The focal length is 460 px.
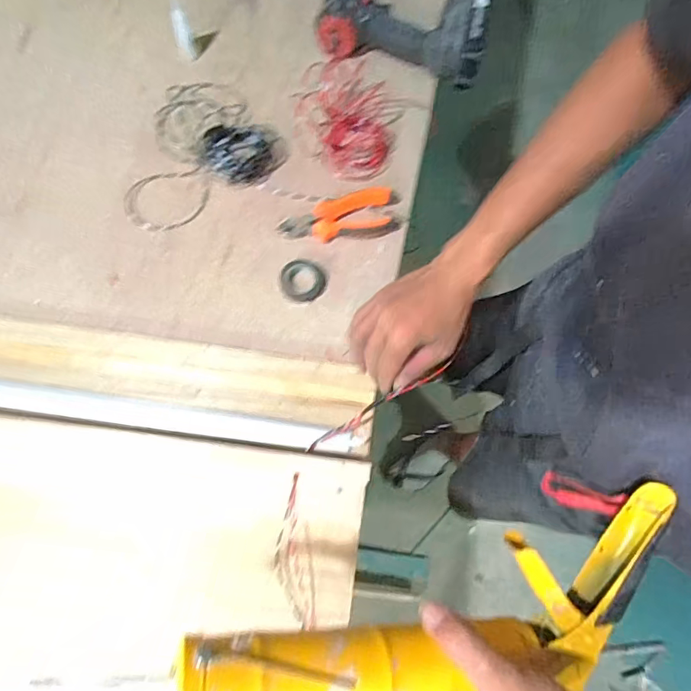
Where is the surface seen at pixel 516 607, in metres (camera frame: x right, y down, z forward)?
(0.503, 0.772, 1.346)

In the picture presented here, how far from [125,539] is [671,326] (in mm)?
540

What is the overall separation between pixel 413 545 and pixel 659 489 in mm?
1177

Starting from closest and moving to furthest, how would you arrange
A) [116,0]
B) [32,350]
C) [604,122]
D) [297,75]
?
[604,122] < [32,350] < [297,75] < [116,0]

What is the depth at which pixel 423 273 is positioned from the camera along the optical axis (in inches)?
17.15

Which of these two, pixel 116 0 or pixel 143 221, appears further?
pixel 116 0

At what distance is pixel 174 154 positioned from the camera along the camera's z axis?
0.627 m

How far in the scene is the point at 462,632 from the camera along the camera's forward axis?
0.900 ft

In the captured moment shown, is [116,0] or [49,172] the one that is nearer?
[49,172]

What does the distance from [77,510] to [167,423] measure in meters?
0.124

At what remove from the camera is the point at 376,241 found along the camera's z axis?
61.0 cm

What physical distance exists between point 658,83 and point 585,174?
0.075 meters

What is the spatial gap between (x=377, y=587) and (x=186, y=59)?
1.326m

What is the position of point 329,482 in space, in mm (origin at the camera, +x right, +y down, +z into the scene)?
(-17, 147, 490)

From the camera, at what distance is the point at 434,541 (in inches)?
54.18

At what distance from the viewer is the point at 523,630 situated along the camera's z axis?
0.312 meters

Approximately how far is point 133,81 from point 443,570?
1.398 meters

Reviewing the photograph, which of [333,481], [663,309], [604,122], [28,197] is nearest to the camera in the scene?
[663,309]

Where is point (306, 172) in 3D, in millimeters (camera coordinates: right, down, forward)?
(-53, -239, 630)

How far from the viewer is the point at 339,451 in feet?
1.724

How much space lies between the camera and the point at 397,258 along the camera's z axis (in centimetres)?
61.8

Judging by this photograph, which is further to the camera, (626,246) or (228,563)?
(228,563)

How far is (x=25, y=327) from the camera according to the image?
21.48 inches
